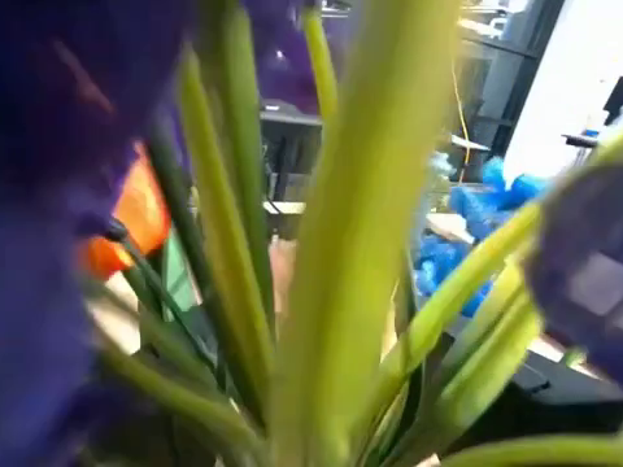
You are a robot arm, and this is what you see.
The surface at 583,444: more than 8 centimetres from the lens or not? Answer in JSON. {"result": false}
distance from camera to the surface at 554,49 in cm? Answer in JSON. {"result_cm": 438}
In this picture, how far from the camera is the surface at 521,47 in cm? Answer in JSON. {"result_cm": 471}
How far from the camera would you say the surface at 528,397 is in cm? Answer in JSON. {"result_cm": 6}
